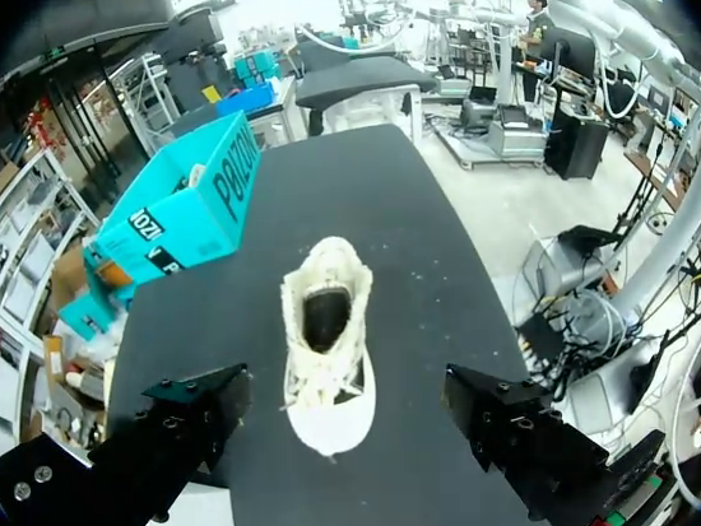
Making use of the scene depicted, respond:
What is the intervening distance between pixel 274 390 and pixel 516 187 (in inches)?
73.56

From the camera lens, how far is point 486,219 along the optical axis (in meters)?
1.390

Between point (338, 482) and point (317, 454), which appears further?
point (317, 454)

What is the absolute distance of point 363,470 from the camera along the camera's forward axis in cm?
22.3

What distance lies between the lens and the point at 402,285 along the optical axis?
0.362 m

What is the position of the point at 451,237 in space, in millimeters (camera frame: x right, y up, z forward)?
(159, 41, 402)

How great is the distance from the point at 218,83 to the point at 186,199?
1526 millimetres

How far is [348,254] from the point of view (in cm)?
34.8

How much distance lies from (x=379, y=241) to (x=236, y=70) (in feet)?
6.213

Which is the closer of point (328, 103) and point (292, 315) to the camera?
point (292, 315)

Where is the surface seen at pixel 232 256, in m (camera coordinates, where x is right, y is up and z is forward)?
(-0.215, 0.013, 0.461)

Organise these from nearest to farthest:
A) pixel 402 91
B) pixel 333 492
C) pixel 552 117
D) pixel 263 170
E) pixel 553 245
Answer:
1. pixel 333 492
2. pixel 263 170
3. pixel 553 245
4. pixel 402 91
5. pixel 552 117

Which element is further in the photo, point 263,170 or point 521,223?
point 521,223

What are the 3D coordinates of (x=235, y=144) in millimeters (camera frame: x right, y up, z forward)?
(-252, 264, 515)

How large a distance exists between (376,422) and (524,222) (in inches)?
60.16

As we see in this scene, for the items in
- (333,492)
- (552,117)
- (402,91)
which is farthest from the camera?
(552,117)

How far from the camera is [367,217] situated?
18.10 inches

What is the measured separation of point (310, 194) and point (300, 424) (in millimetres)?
430

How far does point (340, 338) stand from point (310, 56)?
2.265 metres

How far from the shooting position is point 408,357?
0.980ft

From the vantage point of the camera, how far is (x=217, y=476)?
0.226 metres

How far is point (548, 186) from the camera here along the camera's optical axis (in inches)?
59.59

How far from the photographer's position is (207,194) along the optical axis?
0.379 m
